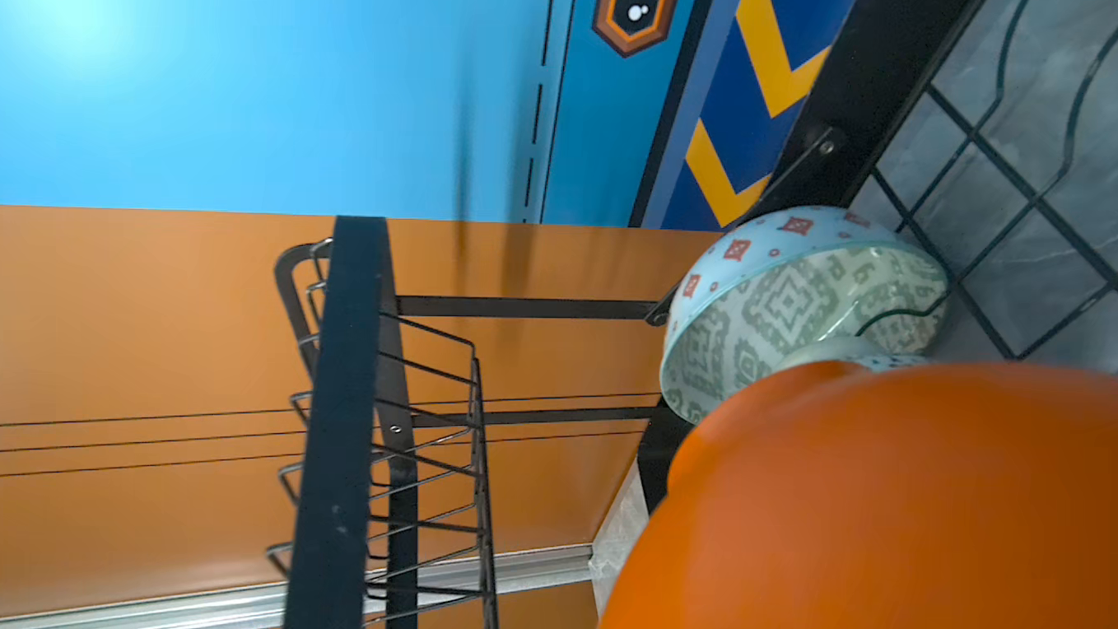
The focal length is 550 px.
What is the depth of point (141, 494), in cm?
54.4
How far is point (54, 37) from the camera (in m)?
0.252
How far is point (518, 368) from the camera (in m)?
0.508
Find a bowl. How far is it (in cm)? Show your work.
Location: (766, 269)
Edge pixels: (665, 338), (928, 256)
Size in the image = sqrt((928 - 665)**2 + (338 - 256)**2) = 275 px
Real size ~ 10.0 cm
Depth = focal length * real size / size in the image = 550 * 10.0 / 275 = 20.0 cm
